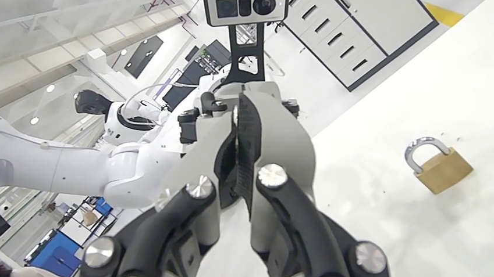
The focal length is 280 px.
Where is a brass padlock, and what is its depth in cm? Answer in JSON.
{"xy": [448, 168], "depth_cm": 26.7}
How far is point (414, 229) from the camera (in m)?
0.28
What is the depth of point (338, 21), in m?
1.96
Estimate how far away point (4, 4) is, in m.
3.33
